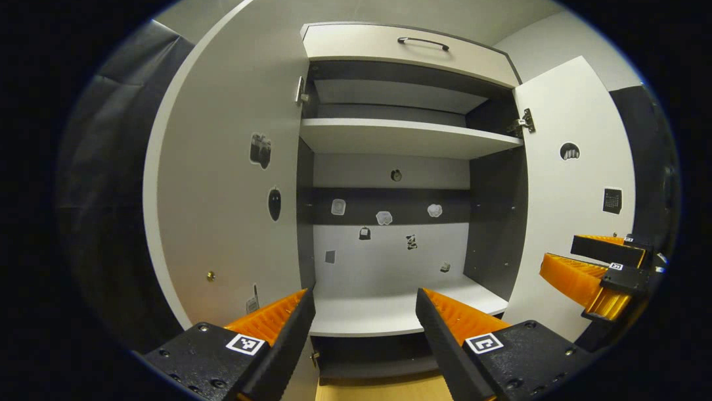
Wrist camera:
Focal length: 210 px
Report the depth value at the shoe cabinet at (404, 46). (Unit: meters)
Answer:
0.296 m.
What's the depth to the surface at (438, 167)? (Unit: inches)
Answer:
22.0 in.
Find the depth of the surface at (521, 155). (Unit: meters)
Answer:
0.321 m.
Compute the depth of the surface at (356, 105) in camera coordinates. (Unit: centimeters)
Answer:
54.0 cm.
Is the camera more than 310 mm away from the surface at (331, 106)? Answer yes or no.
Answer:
Yes.
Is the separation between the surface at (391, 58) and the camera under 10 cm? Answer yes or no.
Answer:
No.
